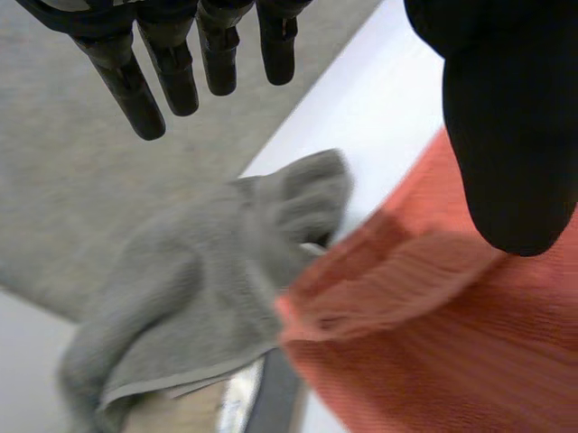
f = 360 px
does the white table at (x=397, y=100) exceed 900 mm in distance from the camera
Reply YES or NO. NO
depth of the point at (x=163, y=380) 271 mm
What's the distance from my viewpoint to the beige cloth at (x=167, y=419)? 266 mm
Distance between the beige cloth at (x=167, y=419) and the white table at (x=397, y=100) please 359 mm
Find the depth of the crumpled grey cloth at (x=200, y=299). 292 mm
